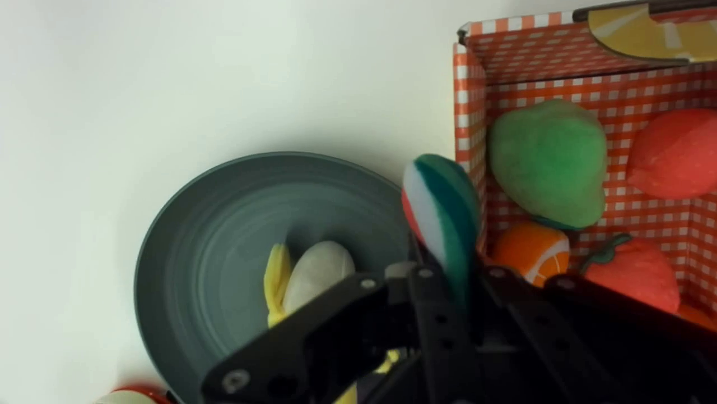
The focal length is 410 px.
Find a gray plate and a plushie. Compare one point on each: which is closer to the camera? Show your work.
Gray plate: pixel (224, 224), depth: about 31.4 cm
Plushie: pixel (442, 197), depth: about 14.9 cm
Comparison: 14.9 < 31.4
Closer: plushie
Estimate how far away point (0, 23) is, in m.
0.304
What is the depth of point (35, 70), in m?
0.312
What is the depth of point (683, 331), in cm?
9.9
